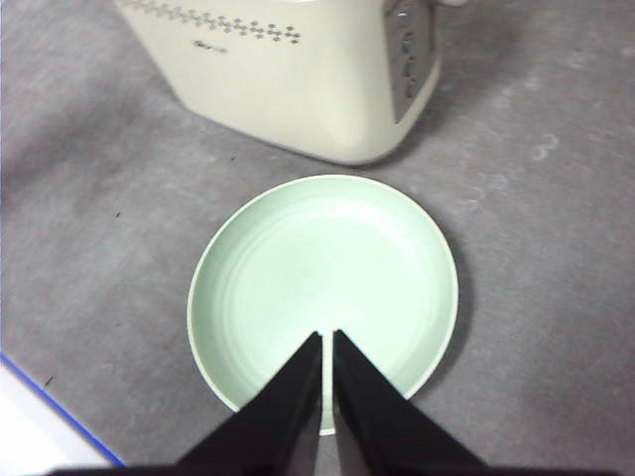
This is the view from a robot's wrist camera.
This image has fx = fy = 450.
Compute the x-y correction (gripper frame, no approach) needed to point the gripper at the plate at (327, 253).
right by 2mm; down by 74mm
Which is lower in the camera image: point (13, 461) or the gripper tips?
point (13, 461)
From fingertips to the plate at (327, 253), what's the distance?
246mm
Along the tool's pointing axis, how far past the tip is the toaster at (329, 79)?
220mm
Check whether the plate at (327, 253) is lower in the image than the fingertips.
no
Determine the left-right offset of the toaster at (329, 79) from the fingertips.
right by 3mm
